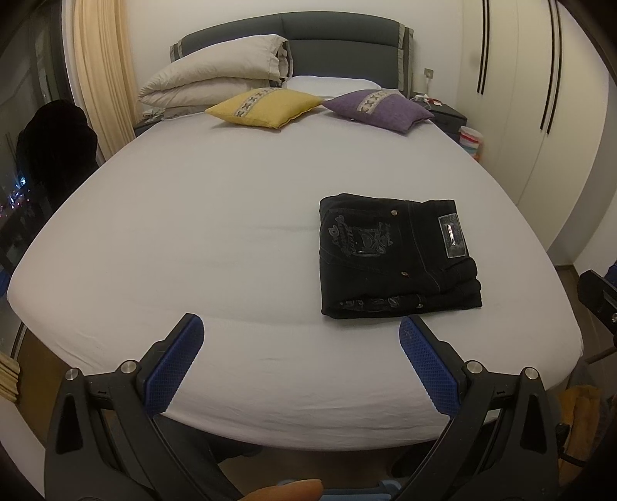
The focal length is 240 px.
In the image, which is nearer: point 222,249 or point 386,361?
point 386,361

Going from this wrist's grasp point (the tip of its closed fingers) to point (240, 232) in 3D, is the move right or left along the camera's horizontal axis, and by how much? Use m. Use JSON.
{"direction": "left", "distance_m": 0.113}

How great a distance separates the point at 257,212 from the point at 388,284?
281 mm

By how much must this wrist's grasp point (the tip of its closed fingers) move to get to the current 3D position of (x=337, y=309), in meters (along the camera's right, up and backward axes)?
(0.040, -0.030, -0.155)

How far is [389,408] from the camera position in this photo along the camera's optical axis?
21.0cm

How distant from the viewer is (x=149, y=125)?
5.865 feet

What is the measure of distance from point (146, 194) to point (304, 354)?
24.13 inches

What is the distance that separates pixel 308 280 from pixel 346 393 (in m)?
0.17

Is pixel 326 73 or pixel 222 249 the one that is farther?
pixel 326 73

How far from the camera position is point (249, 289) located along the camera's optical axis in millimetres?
329

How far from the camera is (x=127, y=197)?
563 millimetres

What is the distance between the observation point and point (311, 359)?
0.26m

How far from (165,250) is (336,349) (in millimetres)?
343

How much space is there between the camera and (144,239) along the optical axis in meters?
0.42

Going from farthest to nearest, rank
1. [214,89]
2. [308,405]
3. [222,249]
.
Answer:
[214,89]
[222,249]
[308,405]

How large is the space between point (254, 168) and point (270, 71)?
136.4 cm

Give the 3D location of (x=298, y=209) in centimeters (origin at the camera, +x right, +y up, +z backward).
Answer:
(-1.2, 8.9, -45.5)

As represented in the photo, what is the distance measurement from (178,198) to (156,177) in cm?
22.5

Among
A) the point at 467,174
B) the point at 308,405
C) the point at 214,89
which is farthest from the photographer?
the point at 214,89

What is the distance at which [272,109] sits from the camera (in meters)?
0.89

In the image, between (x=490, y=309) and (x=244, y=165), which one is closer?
(x=490, y=309)

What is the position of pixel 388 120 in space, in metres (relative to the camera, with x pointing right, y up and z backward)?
(0.354, 0.575, -0.863)

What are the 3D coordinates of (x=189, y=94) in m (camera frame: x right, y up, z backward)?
(-0.858, 1.197, -1.332)

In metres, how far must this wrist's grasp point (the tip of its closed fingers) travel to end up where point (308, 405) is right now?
0.15

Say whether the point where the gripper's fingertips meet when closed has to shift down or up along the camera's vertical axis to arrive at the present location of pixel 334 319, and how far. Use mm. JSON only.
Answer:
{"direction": "down", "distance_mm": 45}

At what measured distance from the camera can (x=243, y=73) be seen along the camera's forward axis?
132.1 centimetres

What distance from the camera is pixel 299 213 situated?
447 mm
